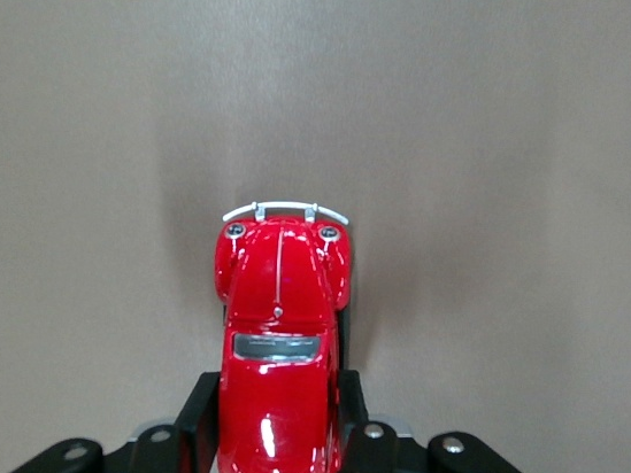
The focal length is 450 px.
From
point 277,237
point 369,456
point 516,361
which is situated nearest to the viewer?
point 369,456

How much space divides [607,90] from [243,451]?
0.549 ft

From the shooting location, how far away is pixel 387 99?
0.500 feet

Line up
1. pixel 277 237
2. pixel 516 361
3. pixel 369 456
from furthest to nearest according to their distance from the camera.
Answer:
pixel 516 361 → pixel 277 237 → pixel 369 456

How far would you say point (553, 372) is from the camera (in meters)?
0.165

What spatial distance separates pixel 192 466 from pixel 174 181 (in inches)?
3.63

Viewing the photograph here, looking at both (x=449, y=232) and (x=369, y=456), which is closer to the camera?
(x=369, y=456)

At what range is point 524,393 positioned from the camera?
16.7 centimetres

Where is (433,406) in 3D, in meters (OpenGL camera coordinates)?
(0.044, -0.064, -0.169)

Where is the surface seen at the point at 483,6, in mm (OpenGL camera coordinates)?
(56, 77, -147)

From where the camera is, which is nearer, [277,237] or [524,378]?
[277,237]

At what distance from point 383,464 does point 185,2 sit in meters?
0.152

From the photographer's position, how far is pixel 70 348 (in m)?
0.170

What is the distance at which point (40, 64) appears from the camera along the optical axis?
154mm

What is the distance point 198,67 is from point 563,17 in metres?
0.125

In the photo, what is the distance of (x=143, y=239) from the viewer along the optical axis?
162 mm

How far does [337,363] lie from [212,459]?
0.051 meters

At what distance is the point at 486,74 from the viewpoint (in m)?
0.151

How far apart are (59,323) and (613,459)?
0.216 meters

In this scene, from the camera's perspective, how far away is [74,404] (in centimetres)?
17.3

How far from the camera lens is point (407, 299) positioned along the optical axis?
0.163 meters

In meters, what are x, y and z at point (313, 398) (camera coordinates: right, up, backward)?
(-0.001, -0.049, -0.135)

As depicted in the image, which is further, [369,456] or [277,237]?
[277,237]
